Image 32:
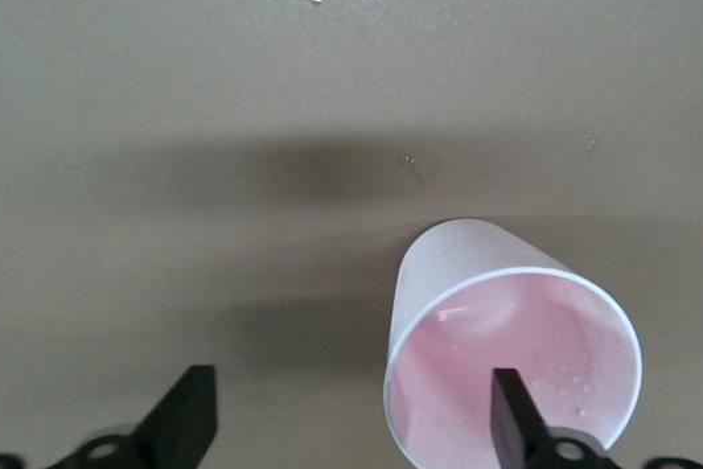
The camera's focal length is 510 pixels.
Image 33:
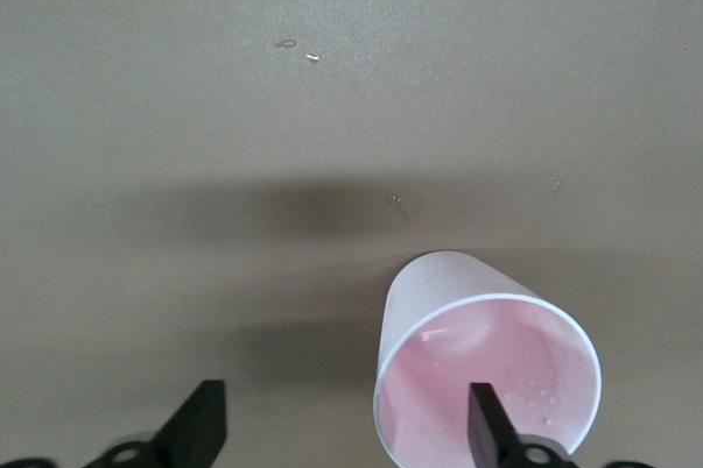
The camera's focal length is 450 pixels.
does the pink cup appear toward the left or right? right
